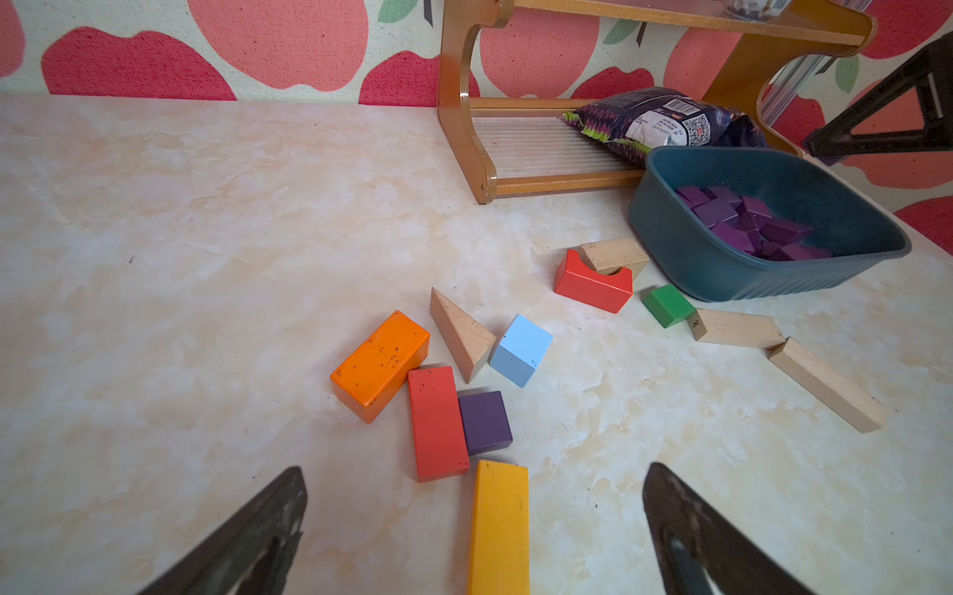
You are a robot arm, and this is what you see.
1. Of the light blue cube @ x=521, y=348 and the red block @ x=442, y=455, which one is farther from the gripper's fingertips?
The light blue cube
2. Left or right: which way does the orange block @ x=369, y=379 travel to reach the light blue cube @ x=521, y=348 in this shot?
Right
